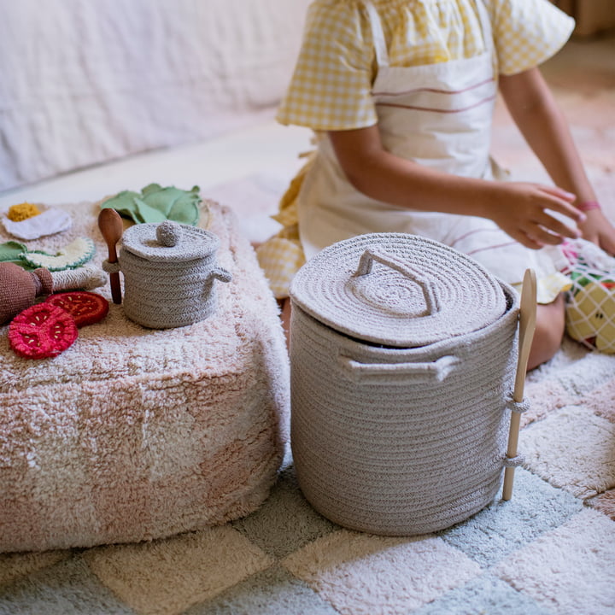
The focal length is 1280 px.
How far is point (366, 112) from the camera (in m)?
1.948
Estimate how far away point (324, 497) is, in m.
1.640
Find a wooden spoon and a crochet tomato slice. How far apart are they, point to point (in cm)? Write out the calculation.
Wooden spoon: at (521, 368), depth ~ 159.5 cm
Crochet tomato slice: at (42, 331), depth ~ 160.5 cm
Offset in the image plane ~ 60.0 cm
Depth offset = 160.5 - 159.5 = 1.0 cm
Straight-line distance = sqrt(offset in the image plane**2 + depth offset**2) = sqrt(60.0**2 + 1.0**2) = 60.0 cm
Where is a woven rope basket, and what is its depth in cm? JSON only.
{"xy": [401, 382], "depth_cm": 149.5}
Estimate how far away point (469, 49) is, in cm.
201.5
